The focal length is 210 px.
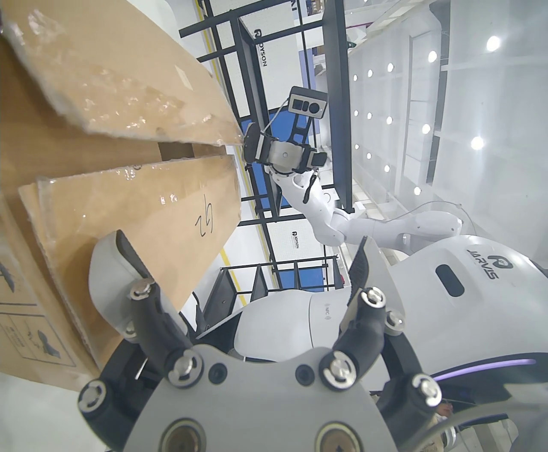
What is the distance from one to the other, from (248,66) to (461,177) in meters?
4.821

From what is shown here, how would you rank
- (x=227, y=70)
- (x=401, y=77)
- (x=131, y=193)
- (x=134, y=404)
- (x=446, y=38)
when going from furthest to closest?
1. (x=401, y=77)
2. (x=446, y=38)
3. (x=227, y=70)
4. (x=131, y=193)
5. (x=134, y=404)

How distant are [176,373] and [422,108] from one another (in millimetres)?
5755

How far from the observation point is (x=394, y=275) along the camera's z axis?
41.2 centimetres

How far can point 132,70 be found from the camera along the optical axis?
0.414ft

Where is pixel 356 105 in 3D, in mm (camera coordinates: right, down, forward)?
(2485, -3276, 5266)

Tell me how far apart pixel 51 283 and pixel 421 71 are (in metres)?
5.974

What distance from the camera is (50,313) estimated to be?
0.081 m

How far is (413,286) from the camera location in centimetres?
36.5

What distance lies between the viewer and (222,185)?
28.8cm

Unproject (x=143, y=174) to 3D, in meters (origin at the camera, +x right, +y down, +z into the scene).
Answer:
(-0.079, -0.036, 0.134)

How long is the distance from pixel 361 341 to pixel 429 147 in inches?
218.17

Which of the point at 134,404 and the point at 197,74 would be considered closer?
the point at 134,404

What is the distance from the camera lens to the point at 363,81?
492.4 cm

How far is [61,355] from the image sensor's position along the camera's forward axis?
0.301 ft

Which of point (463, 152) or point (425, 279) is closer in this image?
point (425, 279)

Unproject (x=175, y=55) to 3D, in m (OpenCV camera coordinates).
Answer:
(-0.085, -0.171, 0.191)

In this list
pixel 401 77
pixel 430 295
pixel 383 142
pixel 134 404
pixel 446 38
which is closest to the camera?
pixel 134 404

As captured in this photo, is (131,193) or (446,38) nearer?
(131,193)

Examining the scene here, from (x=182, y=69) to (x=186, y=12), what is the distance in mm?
2648

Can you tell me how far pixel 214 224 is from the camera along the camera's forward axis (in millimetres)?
254

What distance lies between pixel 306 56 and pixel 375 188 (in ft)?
13.191

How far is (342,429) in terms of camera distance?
0.044 meters
